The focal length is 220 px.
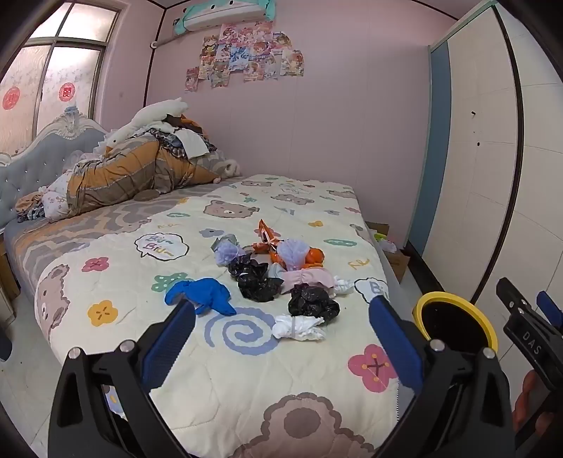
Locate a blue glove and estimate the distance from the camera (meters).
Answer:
(202,294), 0.340 meters

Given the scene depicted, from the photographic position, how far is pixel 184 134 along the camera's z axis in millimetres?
1297

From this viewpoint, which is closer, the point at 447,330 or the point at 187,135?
the point at 447,330

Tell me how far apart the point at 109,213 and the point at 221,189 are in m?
0.684

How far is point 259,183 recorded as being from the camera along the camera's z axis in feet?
5.055

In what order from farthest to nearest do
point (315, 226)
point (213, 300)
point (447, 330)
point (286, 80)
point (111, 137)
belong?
point (286, 80) → point (111, 137) → point (315, 226) → point (447, 330) → point (213, 300)

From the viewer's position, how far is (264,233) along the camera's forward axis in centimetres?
55.1

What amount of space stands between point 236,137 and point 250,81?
1.865 ft

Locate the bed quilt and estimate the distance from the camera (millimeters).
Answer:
(246, 370), 237 millimeters

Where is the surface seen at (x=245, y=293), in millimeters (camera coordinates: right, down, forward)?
(-68, 99, 388)

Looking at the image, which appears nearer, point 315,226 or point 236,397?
point 236,397

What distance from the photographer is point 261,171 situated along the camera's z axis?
75.25 inches

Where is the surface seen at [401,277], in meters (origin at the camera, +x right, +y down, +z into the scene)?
(0.883, 0.278, 1.401)

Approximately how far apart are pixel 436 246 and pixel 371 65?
159.8 cm

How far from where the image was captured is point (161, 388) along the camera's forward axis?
188mm

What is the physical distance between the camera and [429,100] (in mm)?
1285

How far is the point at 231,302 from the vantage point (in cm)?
36.9

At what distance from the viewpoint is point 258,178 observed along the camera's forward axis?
1.731 metres

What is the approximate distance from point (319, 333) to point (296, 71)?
6.533ft
